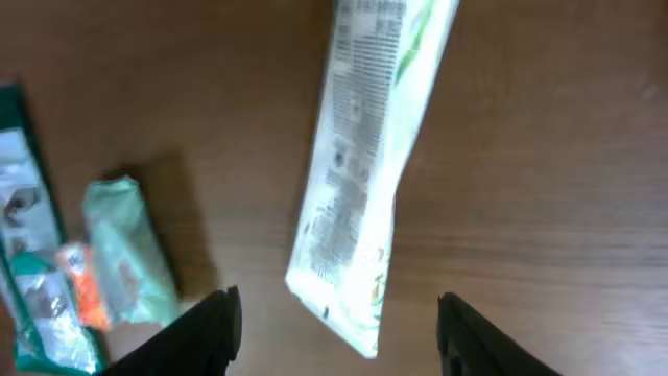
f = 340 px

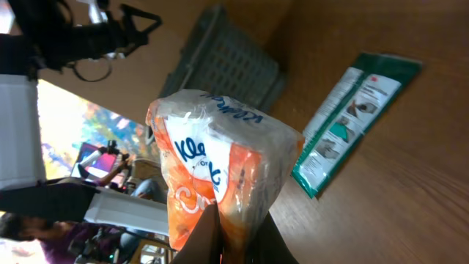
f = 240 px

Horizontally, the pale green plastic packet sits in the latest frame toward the right.
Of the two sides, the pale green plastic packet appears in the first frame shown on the left.
